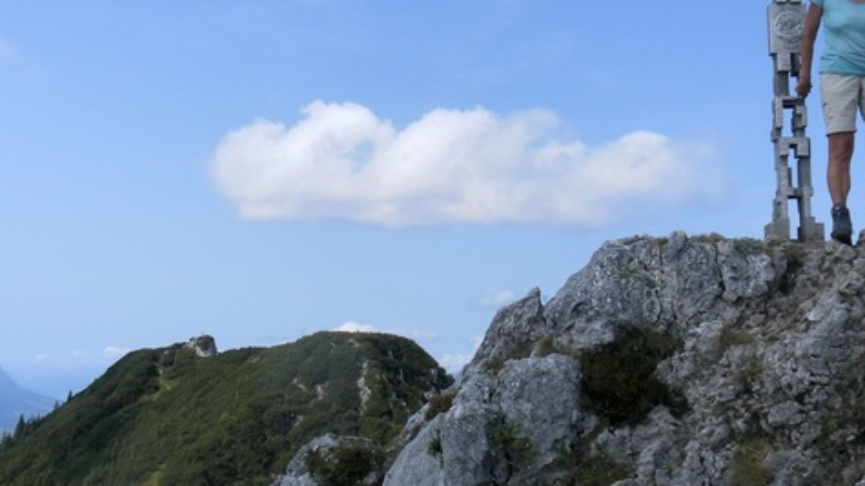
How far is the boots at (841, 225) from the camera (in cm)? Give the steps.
Edge pixels: (842, 204), (842, 244)
Physical size ≈ 20.1 cm
Size in pixels = 244 - 204 = 40 px
Focal length ≈ 1080 px
Distance = focal length · physical size / size in pixels = 1080 · 20.1 / 40 = 542.7 cm
